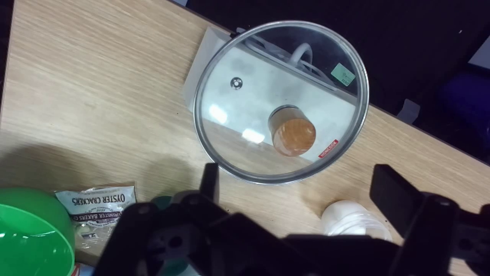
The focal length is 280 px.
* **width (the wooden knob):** 3.6 cm.
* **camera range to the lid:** 28.0 cm.
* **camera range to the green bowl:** 39.9 cm.
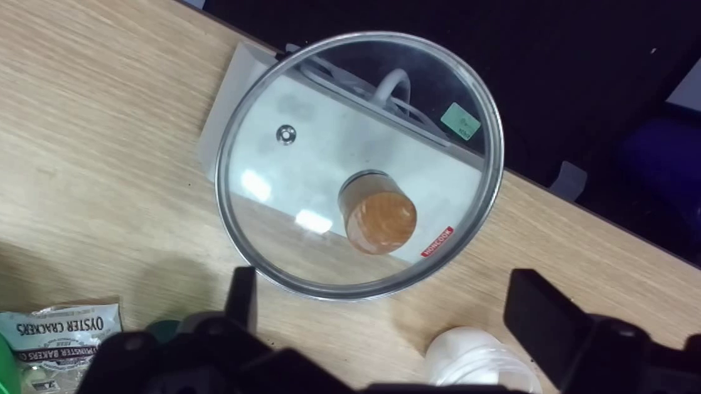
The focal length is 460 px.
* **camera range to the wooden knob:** 22.7 cm.
